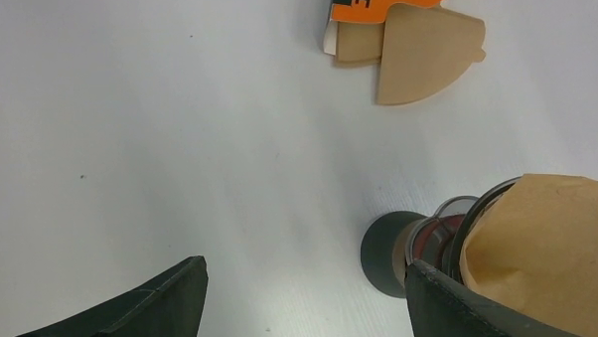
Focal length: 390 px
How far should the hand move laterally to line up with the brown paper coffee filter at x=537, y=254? right 14.7 centimetres
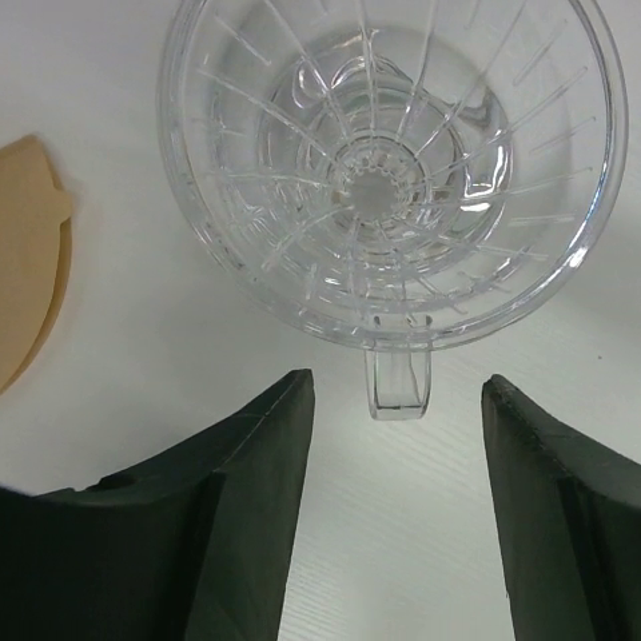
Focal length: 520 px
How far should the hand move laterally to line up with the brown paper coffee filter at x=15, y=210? left 21.0 centimetres
